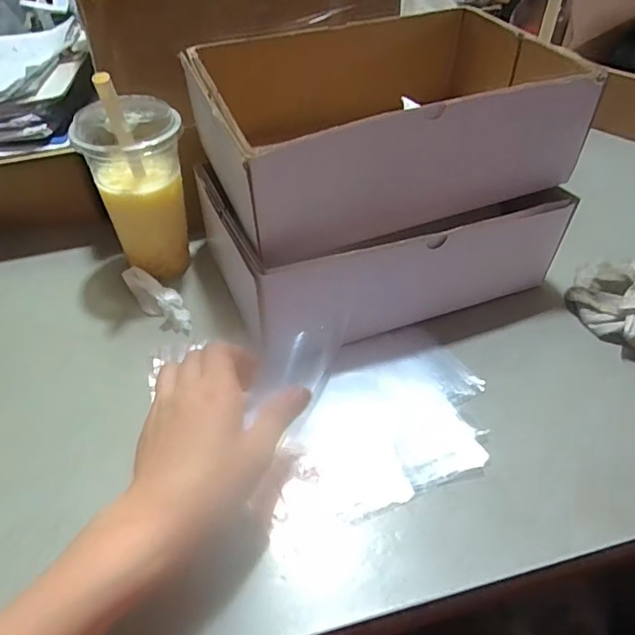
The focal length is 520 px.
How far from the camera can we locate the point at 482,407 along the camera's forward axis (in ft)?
1.38

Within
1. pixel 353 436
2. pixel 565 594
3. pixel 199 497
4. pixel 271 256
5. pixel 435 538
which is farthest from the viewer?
pixel 565 594

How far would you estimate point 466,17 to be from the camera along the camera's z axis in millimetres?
531

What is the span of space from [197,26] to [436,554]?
1.582 ft

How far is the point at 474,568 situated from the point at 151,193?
1.291 ft

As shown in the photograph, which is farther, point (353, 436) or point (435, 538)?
point (353, 436)

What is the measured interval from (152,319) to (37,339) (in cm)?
10.4

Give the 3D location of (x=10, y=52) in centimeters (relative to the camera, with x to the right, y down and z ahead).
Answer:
(-36.5, -31.5, 61.1)

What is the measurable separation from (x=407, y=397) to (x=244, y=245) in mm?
181

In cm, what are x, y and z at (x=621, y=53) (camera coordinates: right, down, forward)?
(49.0, -42.5, 83.6)

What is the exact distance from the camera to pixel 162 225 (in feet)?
1.63

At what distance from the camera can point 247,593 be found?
1.060 ft

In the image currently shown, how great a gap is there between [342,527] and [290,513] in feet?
0.12

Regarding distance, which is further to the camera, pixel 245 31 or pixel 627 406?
pixel 245 31

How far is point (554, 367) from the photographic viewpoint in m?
0.45

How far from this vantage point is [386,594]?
0.32 m

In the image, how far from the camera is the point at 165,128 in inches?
17.57

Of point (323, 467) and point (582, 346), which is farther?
point (582, 346)

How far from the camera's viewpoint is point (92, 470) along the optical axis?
37.6cm

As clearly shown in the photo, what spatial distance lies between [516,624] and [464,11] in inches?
30.90

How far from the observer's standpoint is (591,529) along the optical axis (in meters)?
0.34

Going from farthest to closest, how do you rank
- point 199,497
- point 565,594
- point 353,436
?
point 565,594 > point 353,436 > point 199,497

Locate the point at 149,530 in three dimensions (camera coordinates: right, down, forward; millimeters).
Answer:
(-89, 113, 273)
